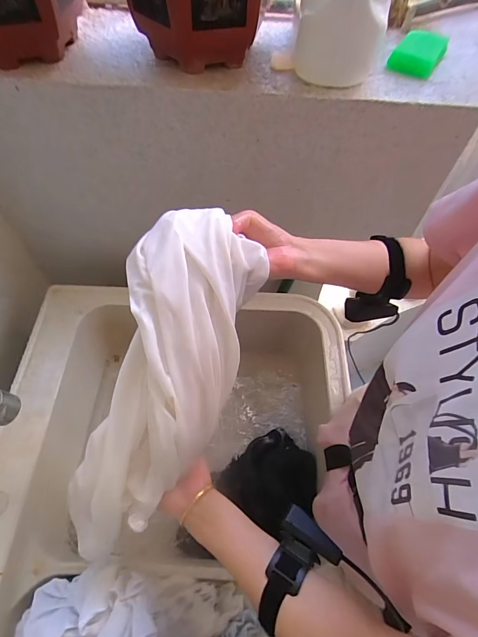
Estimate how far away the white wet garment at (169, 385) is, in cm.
38.2
